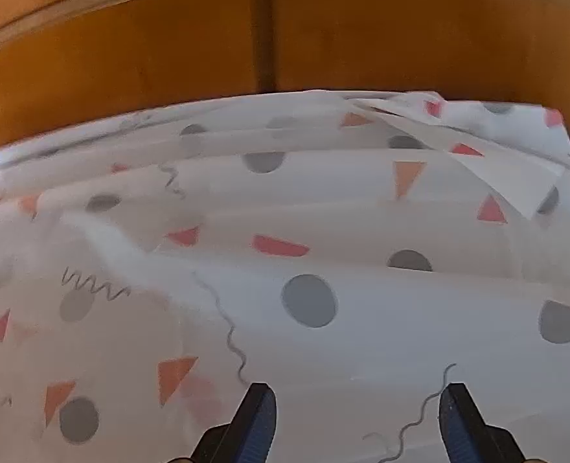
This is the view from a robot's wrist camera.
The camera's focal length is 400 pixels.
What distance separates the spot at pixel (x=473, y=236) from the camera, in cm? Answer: roughly 26.2 centimeters
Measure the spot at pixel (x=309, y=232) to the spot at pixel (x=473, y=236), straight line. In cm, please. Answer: roughly 11.7 centimeters
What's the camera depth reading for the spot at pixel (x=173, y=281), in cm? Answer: roughly 24.7 centimeters
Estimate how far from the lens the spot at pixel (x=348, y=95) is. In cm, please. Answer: roughly 36.6 centimeters
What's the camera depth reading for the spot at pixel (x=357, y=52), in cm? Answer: roughly 35.3 centimeters
